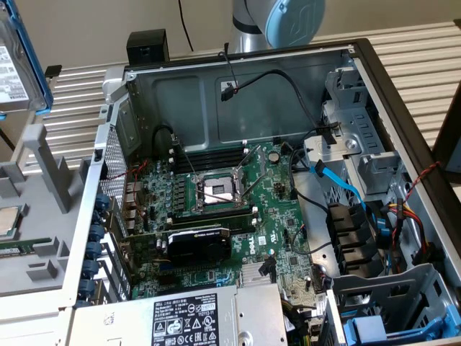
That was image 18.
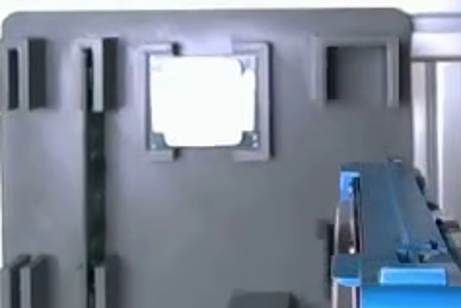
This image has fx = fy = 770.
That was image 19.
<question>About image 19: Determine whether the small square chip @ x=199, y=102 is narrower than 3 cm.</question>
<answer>no</answer>
